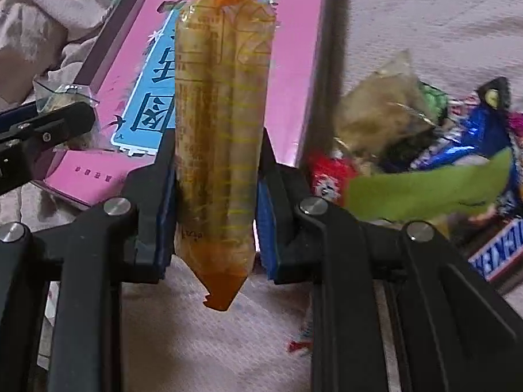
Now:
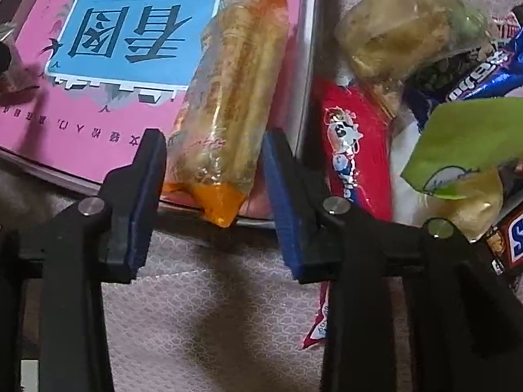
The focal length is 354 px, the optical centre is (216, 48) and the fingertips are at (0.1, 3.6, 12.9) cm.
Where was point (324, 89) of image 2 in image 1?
[316, 160]
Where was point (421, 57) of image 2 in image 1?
[386, 138]
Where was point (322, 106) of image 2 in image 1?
[313, 173]
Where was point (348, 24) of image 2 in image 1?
[337, 112]
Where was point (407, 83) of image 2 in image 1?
[380, 155]
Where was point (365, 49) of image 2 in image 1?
[345, 132]
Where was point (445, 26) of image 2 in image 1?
[401, 114]
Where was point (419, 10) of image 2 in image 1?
[382, 102]
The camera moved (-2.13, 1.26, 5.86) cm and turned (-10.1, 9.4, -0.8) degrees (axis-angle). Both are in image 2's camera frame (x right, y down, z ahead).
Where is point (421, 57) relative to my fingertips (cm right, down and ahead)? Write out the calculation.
In image 1: (386, 138)
Lens distortion: significant, but it mostly cancels in the depth
With the camera's turn undone = (386, 138) rotated by (10.1, -9.4, 0.8) degrees = (315, 72)
Shift in x = 315 - 421 = -106 px
Pixels from centre = 315 - 216 = 99 px
Depth = (focal length × move right - pixels from centre × move ahead) / shift = (354 × (-2.13) - 99 × 5.86) / (-106) = (-754.02 - 580.14) / (-106) = -1334.16 / (-106) = 12.6 cm
Right of the camera ≈ 8.3 cm
Down from the camera ≈ 0.4 cm
Offset = (right, down, depth) - fingertips = (8.3, 0.4, 12.6) - (0.1, 3.6, 12.9) = (8.2, -3.2, -0.3) cm
Would closing now pinch that exact spot? no
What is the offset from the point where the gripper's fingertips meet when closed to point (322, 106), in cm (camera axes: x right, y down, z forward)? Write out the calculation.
In image 1: (313, 173)
Lens distortion: significant, but it mostly cancels in the depth
With the camera's turn undone = (313, 173) rotated by (10.1, -9.4, 0.8) degrees = (249, 104)
Shift in x = 249 - 322 = -73 px
Pixels from centre = 249 - 216 = 33 px
Depth = (focal length × move right - pixels from centre × move ahead) / shift = (354 × (-2.13) - 33 × 5.86) / (-73) = (-754.02 - 193.38) / (-73) = -947.4 / (-73) = 13.0 cm
Right of the camera ≈ 4.1 cm
Down from the camera ≈ 2.2 cm
Offset = (right, down, depth) - fingertips = (4.1, 2.2, 13.0) - (0.1, 3.6, 12.9) = (4.0, -1.4, 0.1) cm
Would closing now pinch that exact spot? maybe
